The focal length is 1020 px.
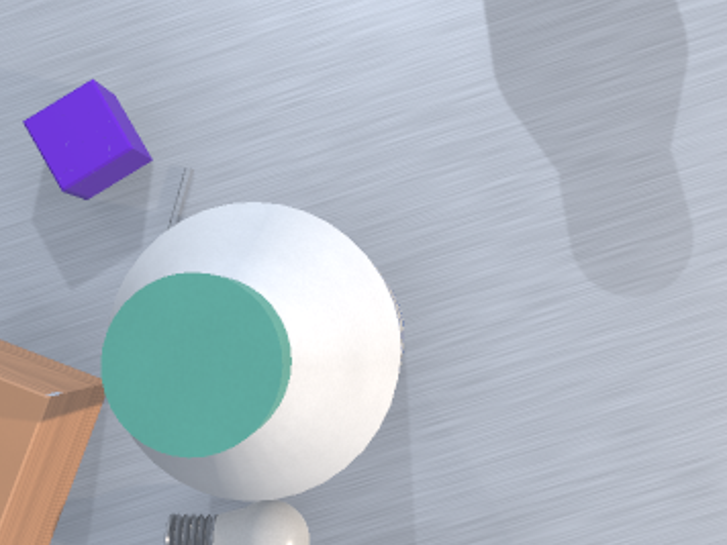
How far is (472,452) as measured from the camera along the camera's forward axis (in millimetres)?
370

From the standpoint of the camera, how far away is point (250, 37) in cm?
37.9

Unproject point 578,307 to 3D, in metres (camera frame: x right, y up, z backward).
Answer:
(0.077, -0.012, -0.370)

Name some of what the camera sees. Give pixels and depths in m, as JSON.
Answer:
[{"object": "bulb", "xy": [244, 539], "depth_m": 0.346}, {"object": "block", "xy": [86, 141], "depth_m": 0.351}, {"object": "bottle", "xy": [235, 354], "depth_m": 0.166}]

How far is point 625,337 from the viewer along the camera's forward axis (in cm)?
36.9

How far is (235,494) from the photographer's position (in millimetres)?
225

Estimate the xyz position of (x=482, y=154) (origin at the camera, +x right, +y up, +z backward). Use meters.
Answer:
(0.044, 0.043, -0.374)

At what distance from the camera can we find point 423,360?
372mm

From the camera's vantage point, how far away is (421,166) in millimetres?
375

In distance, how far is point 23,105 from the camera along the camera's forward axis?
38.2 centimetres

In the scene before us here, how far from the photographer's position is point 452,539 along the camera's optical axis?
0.369m
